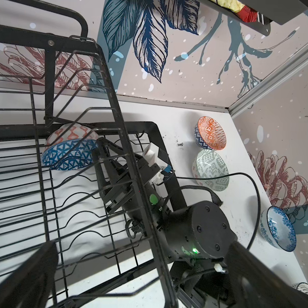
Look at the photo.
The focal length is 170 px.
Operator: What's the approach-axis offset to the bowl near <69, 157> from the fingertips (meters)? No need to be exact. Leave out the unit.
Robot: 0.21
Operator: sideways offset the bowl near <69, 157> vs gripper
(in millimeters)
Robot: 124 left
